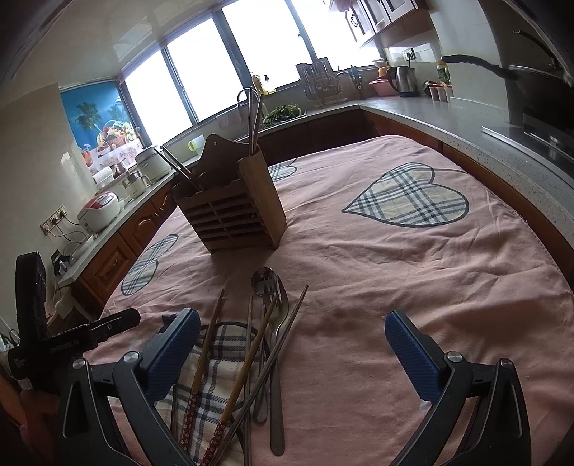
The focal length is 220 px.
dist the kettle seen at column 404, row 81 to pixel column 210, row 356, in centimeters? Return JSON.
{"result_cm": 160.7}

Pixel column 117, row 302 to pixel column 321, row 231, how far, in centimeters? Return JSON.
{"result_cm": 45.4}

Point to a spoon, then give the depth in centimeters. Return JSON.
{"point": [263, 281], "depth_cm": 25.8}

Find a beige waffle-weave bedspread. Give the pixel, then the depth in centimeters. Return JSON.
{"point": null, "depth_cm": null}

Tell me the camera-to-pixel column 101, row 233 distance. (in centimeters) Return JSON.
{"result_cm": 96.2}

